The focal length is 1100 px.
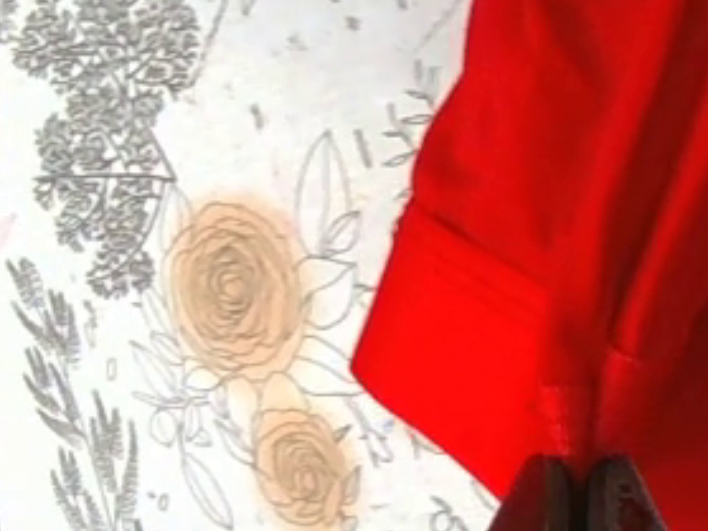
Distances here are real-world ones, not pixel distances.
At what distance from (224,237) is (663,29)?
120 millimetres

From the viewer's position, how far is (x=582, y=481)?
136 millimetres

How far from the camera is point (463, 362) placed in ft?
0.684

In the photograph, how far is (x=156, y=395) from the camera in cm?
27.4

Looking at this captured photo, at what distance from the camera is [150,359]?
0.273m

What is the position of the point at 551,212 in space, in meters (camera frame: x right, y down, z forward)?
(0.034, -0.009, 0.186)

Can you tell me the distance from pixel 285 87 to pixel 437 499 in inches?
3.56

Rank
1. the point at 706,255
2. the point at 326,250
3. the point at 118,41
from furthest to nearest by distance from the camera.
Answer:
the point at 118,41 → the point at 326,250 → the point at 706,255

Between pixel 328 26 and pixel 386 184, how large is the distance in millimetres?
34

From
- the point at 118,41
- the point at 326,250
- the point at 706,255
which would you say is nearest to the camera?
the point at 706,255

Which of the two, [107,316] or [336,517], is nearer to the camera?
[336,517]

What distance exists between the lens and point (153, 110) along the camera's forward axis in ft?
0.861

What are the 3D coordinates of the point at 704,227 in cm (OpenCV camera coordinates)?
(5.2, -0.6, 15.9)

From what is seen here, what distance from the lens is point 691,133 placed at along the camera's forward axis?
0.161 metres

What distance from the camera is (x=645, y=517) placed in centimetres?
11.2

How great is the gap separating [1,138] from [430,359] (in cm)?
13.8

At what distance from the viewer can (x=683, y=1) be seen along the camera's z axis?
16.1 cm

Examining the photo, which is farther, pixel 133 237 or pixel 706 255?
pixel 133 237

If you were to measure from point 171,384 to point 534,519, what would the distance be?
0.552ft

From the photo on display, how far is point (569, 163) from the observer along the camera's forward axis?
0.183 metres

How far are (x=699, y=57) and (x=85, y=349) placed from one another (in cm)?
17.9

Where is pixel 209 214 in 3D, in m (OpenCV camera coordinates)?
(-0.030, -0.011, 0.256)
